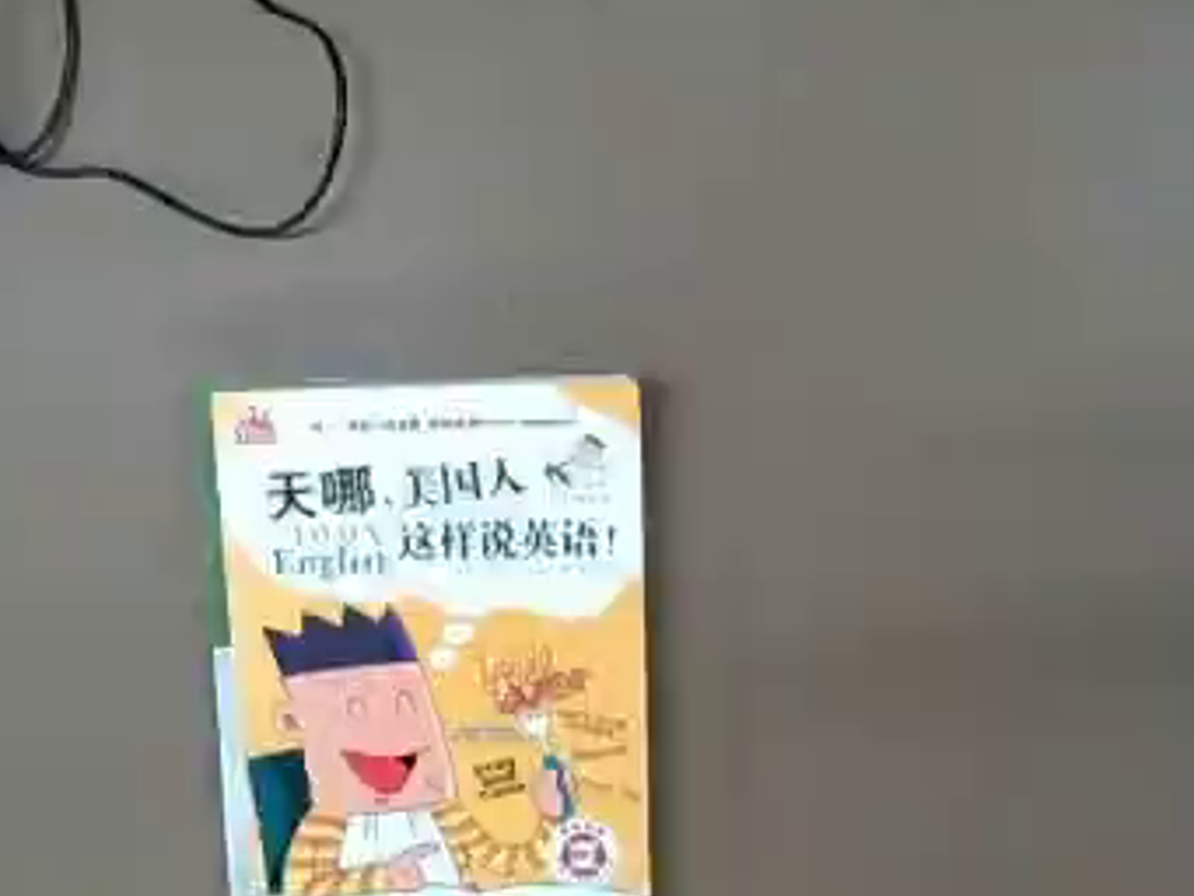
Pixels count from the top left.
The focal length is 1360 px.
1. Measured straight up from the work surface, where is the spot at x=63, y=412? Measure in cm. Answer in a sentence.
Relative to the work surface, the height of the spot at x=63, y=412 is 0.0 centimetres.
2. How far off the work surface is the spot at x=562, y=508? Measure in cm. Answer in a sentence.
Relative to the work surface, the height of the spot at x=562, y=508 is 2.9 centimetres.
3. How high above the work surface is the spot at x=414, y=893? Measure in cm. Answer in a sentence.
Relative to the work surface, the height of the spot at x=414, y=893 is 2.6 centimetres.
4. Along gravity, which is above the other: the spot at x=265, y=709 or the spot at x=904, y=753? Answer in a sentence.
The one that's higher is the spot at x=265, y=709.
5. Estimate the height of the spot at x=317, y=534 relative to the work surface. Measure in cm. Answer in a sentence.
Relative to the work surface, the height of the spot at x=317, y=534 is 2.8 centimetres.
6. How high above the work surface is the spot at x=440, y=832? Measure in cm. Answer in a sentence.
Relative to the work surface, the height of the spot at x=440, y=832 is 2.6 centimetres.
